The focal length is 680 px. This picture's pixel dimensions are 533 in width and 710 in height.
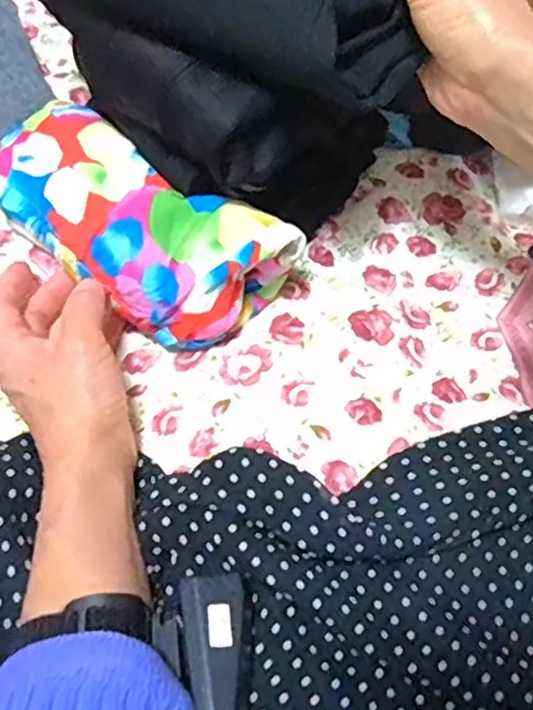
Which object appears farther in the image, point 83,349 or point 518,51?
point 83,349

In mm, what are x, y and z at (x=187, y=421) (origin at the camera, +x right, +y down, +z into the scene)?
(-47, 39, 410)

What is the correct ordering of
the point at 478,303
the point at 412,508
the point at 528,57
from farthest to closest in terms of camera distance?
the point at 478,303
the point at 412,508
the point at 528,57

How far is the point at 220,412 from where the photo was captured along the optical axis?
407mm

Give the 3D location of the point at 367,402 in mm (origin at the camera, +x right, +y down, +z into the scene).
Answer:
(60, 28, 405)

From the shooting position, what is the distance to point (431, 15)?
316 millimetres

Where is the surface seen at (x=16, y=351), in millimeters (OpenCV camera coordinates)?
(-140, -3, 389)

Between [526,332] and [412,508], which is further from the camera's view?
[526,332]

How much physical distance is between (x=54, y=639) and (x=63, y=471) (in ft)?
0.299

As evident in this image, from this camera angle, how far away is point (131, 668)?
0.919ft

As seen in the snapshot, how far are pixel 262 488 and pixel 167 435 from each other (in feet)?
0.271

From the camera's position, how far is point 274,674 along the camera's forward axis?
328 millimetres

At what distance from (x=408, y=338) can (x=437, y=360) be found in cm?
2.4

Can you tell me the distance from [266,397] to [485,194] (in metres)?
0.241

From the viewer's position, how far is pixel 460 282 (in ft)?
1.497

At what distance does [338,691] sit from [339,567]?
0.182ft

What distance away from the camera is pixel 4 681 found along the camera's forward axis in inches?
11.05

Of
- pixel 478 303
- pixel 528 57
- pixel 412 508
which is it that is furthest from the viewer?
pixel 478 303

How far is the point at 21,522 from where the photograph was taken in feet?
1.179

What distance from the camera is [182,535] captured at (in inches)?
13.82

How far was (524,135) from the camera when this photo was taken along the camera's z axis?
0.319m

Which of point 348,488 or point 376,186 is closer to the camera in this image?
point 348,488

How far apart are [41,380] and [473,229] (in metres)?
0.307
